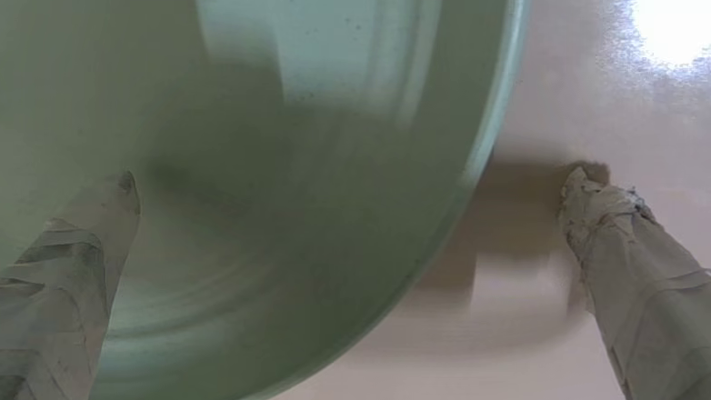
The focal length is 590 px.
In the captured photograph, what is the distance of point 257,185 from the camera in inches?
6.30

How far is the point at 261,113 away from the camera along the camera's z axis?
0.16 meters

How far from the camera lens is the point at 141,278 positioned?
0.16 metres

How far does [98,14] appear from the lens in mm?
152

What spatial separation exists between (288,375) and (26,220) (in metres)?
0.09

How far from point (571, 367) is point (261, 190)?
0.336 feet

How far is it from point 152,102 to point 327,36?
0.05 meters

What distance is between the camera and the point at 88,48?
15.6 centimetres

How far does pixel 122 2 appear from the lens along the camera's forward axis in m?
0.15

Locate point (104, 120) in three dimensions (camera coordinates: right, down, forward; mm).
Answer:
(-72, -23, 162)

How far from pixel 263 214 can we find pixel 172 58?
0.05 metres

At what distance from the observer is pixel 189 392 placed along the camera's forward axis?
13.9 cm

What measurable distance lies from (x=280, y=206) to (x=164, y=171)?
0.119 ft

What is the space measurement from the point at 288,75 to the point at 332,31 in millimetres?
16

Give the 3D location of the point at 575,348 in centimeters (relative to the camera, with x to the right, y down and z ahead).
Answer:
(6.3, 4.3, 17.0)

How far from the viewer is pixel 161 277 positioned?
0.16 meters

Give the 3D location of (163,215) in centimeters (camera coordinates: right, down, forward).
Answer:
(-5.6, 0.5, 16.5)

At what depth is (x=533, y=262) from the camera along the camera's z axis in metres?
0.17
